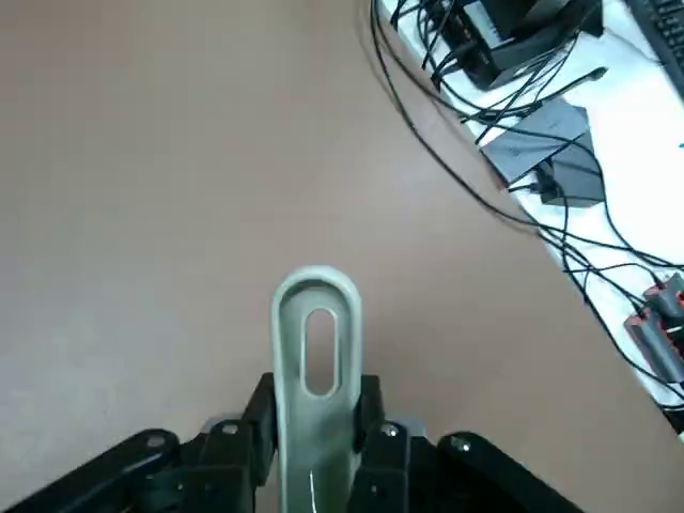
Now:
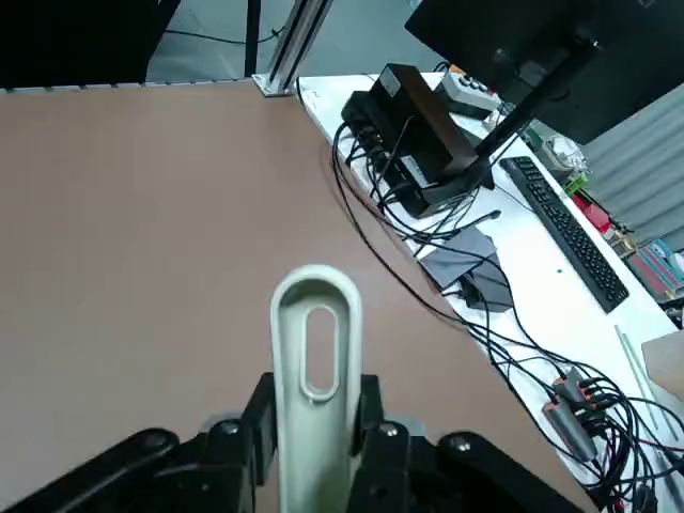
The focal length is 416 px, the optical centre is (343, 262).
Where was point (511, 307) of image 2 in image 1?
[601, 201]
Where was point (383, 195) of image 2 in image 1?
[438, 63]
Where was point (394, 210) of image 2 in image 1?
[453, 82]
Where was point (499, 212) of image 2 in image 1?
[605, 69]
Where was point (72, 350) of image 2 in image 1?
[78, 283]
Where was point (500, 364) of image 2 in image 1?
[576, 273]
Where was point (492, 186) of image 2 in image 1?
[599, 31]
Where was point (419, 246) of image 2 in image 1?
[484, 128]
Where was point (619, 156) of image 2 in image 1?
out of view
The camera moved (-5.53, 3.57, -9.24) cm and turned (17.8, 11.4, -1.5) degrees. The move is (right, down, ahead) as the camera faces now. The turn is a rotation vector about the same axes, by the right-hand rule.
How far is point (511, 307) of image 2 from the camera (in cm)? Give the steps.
Match in image 1: (601, 201)
Lens distortion: small
With the camera's turn undone = (601, 201) rotated by (-17.8, -11.4, 1.5) degrees = (498, 337)
Disparity in y = 337 − 307 = 30 px
Pixels from centre = 337 − 262 = 75 px
Depth = (focal length × move down − pixels from centre × move ahead) ÷ disparity = (416 × 3.57 − 75 × (-9.24)) ÷ 30 = (1485.12 − (-693)) ÷ 30 = 2178.12 ÷ 30 = 72.6 cm
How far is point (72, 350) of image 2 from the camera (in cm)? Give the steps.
Match in image 1: (78, 283)
Lens distortion: small
With the camera's turn undone = (78, 283) rotated by (-17.8, -11.4, 1.5) degrees = (-87, 426)
Disparity in x = -87 − 72 = -159 px
Pixels from centre = -87 − 343 = -430 px
Depth = (focal length × move right − pixels from centre × move ahead) ÷ disparity = (416 × (-5.53) − (-430) × (-9.24)) ÷ (-159) = (-2300.48 − 3973.2) ÷ (-159) = -6273.68 ÷ (-159) = 39.5 cm
